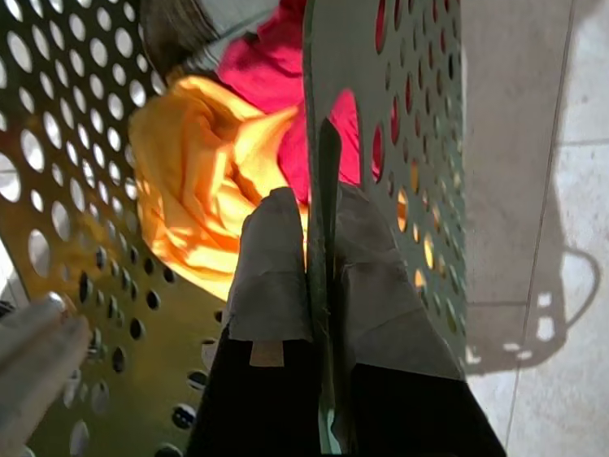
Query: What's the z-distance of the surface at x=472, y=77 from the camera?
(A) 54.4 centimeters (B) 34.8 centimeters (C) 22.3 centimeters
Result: A
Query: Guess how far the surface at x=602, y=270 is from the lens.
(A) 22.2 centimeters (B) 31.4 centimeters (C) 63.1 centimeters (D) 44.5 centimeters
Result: C
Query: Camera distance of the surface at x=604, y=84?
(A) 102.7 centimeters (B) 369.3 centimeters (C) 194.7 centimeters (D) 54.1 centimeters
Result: D
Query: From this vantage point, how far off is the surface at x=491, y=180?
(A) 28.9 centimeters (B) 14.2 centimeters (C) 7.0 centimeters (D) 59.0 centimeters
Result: D
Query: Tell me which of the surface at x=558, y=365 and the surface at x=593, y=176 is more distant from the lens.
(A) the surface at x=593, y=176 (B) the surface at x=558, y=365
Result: B
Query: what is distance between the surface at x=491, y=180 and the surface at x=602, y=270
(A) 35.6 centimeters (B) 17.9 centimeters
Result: B
